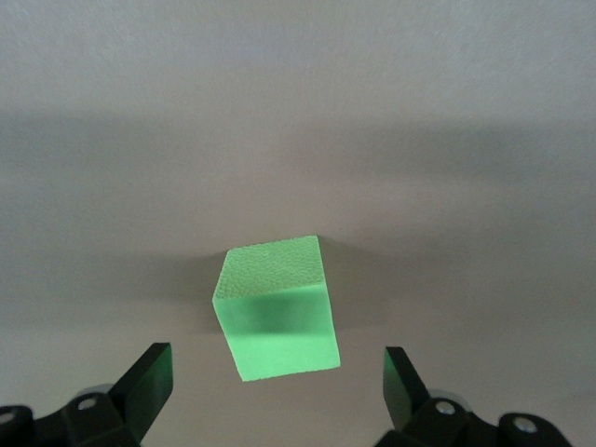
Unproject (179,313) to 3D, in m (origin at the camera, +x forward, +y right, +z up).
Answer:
(0.261, -0.088, -0.062)

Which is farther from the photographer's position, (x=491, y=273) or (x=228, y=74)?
(x=491, y=273)

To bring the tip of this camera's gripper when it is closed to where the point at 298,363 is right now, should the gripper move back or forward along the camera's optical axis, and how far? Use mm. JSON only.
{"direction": "forward", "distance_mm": 42}

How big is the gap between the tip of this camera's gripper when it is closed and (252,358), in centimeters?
4.3

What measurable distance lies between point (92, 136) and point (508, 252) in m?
0.280

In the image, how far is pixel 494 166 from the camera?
0.226m

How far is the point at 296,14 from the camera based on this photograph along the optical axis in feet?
0.618

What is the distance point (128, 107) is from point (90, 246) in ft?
0.316

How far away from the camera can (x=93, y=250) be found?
23.8cm

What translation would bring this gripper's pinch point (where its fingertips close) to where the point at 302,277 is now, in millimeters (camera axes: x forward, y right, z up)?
(31, 11, 35)

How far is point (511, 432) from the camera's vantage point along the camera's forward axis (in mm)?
93

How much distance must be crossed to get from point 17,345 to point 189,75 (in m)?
0.238

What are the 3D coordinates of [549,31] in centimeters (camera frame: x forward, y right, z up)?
(19.6, 13.6, 10.8)

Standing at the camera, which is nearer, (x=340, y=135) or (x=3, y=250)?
(x=340, y=135)

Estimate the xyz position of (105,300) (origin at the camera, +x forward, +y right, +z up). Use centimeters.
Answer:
(25.4, -13.8, -5.2)

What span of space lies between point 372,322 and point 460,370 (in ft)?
0.304

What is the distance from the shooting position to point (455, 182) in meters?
0.229

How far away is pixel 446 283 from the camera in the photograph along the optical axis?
259mm

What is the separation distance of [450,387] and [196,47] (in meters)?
0.315

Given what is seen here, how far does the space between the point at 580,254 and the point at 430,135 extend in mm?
147

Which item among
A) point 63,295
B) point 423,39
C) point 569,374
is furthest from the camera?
point 569,374

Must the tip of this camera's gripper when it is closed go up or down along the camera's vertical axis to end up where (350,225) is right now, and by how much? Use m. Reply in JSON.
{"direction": "up", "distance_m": 0.063}

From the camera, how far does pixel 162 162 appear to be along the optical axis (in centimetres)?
21.7

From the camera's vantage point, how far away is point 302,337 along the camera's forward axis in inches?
7.80

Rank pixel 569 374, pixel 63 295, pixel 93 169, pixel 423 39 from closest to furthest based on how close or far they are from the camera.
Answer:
pixel 423 39, pixel 93 169, pixel 63 295, pixel 569 374

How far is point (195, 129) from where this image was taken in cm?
21.0

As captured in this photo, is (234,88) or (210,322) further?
(210,322)
